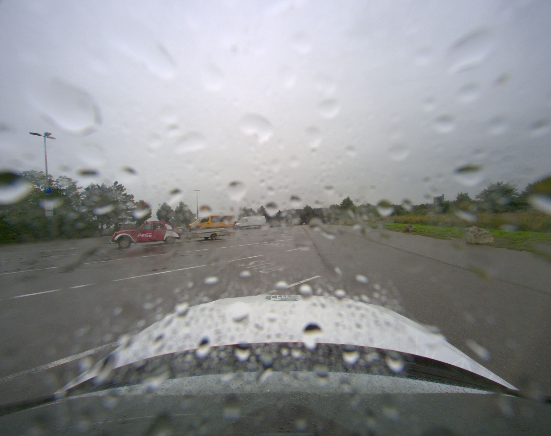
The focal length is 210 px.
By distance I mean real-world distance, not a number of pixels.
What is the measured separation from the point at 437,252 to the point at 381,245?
2.40m

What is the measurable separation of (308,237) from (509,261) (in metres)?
10.4

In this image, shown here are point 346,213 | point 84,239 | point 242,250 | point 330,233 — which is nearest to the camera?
point 242,250

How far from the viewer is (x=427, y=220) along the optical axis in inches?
651

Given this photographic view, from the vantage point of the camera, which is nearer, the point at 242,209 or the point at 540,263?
the point at 540,263

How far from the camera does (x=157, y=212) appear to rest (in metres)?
37.8

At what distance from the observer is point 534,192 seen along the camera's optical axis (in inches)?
2473

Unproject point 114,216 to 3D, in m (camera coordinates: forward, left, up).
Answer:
(27.22, 21.78, 0.07)

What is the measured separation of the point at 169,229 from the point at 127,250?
8.21 feet

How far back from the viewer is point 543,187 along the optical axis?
28.9 meters

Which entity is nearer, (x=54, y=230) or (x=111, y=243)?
(x=111, y=243)

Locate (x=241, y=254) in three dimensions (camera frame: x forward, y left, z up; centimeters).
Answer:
(872, 160, -156)

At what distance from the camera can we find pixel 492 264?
5.37 m

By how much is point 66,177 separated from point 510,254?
68.8 metres

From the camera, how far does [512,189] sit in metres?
42.2

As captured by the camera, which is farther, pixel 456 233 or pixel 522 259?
pixel 456 233

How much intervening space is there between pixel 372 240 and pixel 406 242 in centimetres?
183

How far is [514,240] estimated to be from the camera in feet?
25.5

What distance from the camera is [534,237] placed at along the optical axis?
7627 mm

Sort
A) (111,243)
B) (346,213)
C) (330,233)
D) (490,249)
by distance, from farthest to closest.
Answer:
(346,213) > (330,233) > (111,243) > (490,249)

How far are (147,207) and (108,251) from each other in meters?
25.4

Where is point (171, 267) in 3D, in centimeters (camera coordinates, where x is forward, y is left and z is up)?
(1329, 693, -323)

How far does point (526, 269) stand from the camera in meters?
4.66
